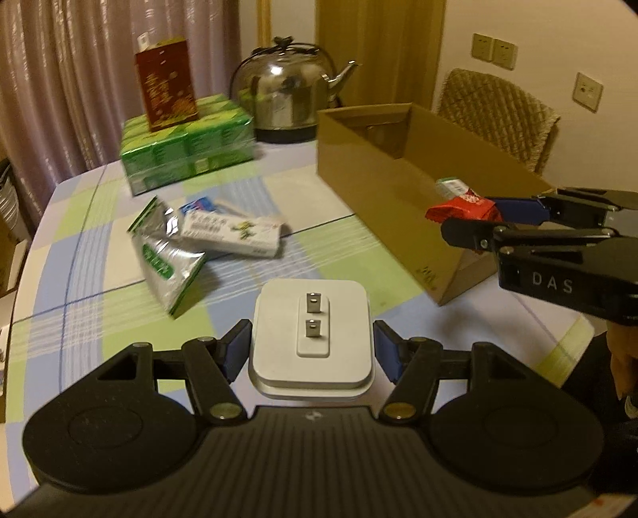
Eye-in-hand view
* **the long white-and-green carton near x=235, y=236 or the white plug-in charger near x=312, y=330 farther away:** the long white-and-green carton
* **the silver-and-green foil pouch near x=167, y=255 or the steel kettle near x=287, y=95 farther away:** the steel kettle
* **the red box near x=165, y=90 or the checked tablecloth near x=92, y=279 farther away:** the red box
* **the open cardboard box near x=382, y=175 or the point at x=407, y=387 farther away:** the open cardboard box near x=382, y=175
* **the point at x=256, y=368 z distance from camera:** 5 inches
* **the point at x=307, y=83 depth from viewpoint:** 23 inches
